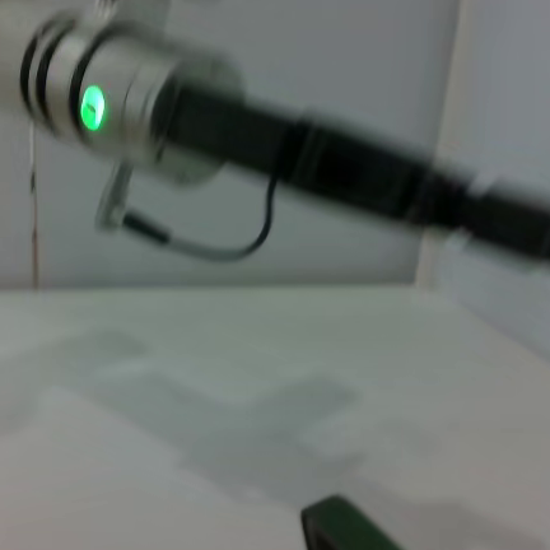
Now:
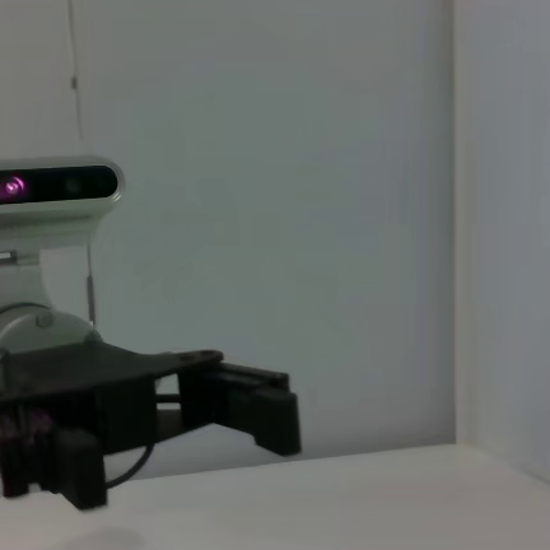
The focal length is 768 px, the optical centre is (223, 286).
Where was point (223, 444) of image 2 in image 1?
[169, 262]
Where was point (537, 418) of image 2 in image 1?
[508, 265]
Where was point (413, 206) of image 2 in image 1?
[413, 14]
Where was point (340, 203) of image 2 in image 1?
out of view
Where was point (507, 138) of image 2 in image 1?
out of view
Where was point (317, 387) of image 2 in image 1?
[278, 211]
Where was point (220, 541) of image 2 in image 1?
[154, 361]
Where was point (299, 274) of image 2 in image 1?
[274, 80]
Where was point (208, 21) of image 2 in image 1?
out of view
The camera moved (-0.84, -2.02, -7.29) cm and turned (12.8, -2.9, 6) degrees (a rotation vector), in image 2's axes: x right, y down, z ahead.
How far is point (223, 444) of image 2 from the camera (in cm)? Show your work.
Match in image 1: (169, 262)
Lens distortion: small
With the camera's turn undone = (169, 262) rotated by (-12.8, 2.9, -6) degrees = (214, 439)
Parallax in x = 214 - 223 = -9 px, too small to triangulate
Depth ≈ 76.8 cm
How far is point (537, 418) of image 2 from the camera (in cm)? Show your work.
Match in image 1: (508, 265)
Lens distortion: small
With the camera's turn undone = (508, 265) rotated by (-12.8, 2.9, -6) degrees = (563, 406)
Parallax in x = 563 - 537 = 26 px
Pixels from centre = 563 - 223 = 340 px
Depth = (focal length * move right - pixels from centre * move ahead) / parallax = (768 * (-0.84) - 340 * (-7.29)) / 26 = (-645.12 - (-2478.6)) / 26 = 1833.48 / 26 = 70.5 cm
